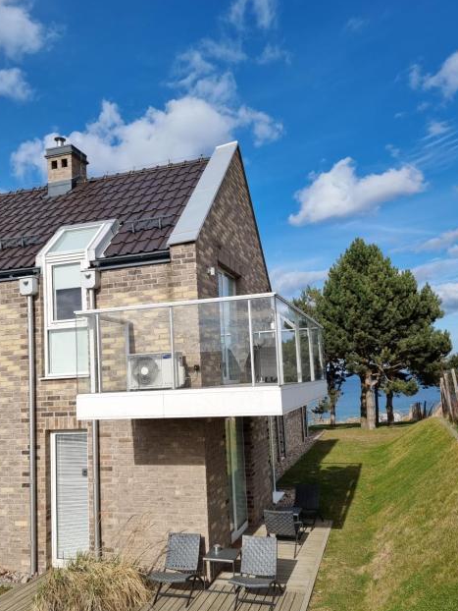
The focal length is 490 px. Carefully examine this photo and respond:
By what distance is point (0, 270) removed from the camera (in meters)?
9.46

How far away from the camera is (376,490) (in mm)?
13305

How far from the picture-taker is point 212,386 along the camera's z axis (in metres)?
7.27

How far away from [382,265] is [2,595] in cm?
2557

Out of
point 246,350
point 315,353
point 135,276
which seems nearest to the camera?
point 246,350

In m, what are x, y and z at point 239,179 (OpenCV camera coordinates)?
(0.26, -3.09, 12.26)

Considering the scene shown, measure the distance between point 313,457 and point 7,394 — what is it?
44.7ft

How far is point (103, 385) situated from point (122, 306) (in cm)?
134

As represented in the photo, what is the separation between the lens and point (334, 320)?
29239 mm

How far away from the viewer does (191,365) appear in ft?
24.2

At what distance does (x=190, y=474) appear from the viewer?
7873 mm

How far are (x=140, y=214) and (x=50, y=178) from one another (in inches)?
190

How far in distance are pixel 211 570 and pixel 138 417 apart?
9.22 ft

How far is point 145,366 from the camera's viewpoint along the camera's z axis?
7566 millimetres

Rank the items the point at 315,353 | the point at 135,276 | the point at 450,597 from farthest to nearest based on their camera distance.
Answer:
1. the point at 315,353
2. the point at 135,276
3. the point at 450,597

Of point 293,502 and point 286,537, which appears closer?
point 286,537

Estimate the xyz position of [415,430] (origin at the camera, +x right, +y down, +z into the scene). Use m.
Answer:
(7.11, 4.77, 18.70)

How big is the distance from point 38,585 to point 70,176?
32.4 ft

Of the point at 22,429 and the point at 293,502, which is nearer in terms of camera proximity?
the point at 22,429

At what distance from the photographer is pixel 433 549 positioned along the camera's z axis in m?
6.80

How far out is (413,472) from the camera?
39.6ft

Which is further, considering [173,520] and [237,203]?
[237,203]

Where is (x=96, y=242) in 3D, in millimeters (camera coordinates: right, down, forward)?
(-2474, -1178, 9216)
